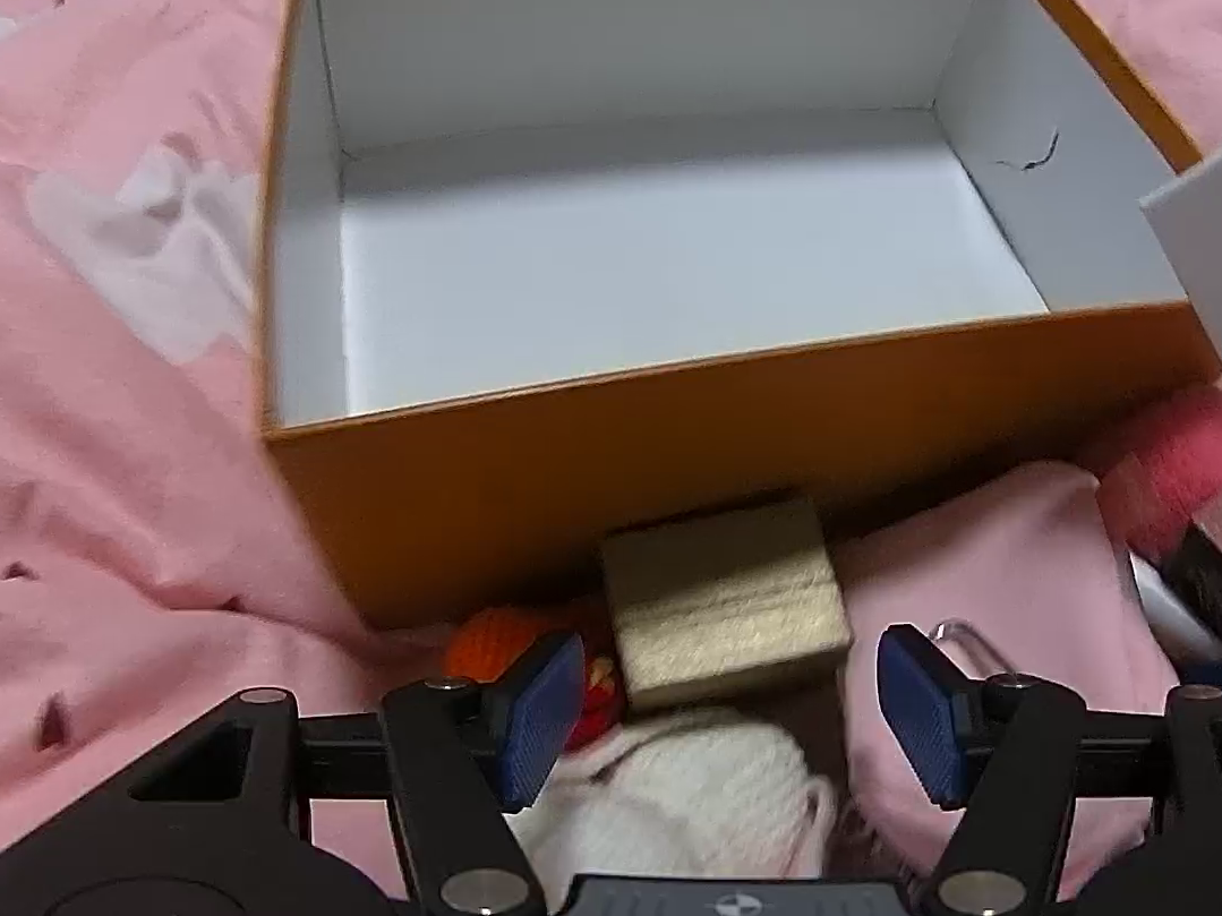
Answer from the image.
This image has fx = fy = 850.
Edge to edge, how wide is the gold box at column 727, row 601? Report lengths in centimeters. Roughly is fine. Format: JSON Answer: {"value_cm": 6}
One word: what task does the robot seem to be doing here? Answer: Grasping
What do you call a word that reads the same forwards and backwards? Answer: A palindrome
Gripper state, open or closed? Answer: The gripper is open.
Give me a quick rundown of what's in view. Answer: An empty box with a white interior and orange-brown outside sits on pink and white fabric. In front of it are a small gold block-like box, a ball of white yarn, a pink pouch-like item and some orange and red items. Black gripper fingers with blue pads reach in from the bottom edge.
